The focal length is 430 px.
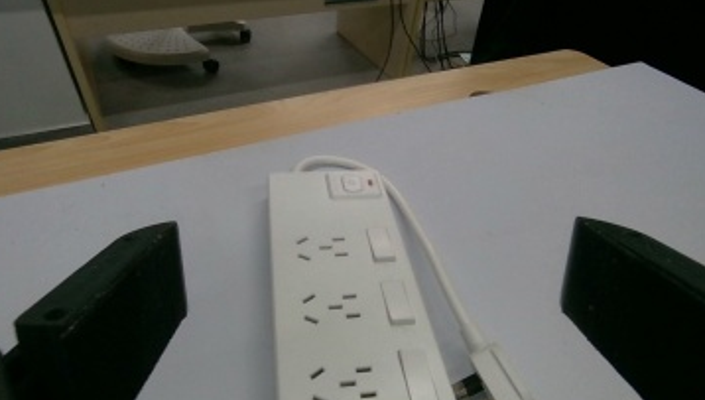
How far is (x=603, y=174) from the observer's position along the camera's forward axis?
1.321 feet

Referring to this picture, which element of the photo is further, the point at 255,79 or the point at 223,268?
the point at 255,79

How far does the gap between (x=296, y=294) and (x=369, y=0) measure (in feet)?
4.670

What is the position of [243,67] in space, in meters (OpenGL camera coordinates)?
(-0.470, 0.564, -1.822)

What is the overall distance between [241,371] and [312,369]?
47mm

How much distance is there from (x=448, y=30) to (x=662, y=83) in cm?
152.6

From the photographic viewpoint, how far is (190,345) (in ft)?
0.777

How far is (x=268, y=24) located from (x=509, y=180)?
2.089 metres

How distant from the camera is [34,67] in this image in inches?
46.07

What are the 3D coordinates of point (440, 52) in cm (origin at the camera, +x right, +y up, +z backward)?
(39.0, 66.3, -196.3)

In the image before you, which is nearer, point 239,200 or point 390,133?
point 239,200

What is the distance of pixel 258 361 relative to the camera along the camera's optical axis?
234 mm

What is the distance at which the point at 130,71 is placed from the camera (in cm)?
170.8

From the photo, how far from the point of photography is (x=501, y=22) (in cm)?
136.2

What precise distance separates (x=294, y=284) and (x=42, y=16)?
1.297m

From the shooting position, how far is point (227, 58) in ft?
6.140

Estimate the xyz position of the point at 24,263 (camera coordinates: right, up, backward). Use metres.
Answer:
(-0.215, -0.041, -0.265)

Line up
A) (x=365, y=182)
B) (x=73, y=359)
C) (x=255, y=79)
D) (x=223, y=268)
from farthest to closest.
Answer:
(x=255, y=79) → (x=365, y=182) → (x=223, y=268) → (x=73, y=359)

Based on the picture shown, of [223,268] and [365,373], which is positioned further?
[223,268]

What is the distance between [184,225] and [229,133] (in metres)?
0.151

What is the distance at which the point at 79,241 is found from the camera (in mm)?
283

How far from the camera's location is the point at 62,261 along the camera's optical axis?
0.269m

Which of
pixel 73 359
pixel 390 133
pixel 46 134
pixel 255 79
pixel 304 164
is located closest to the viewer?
pixel 73 359
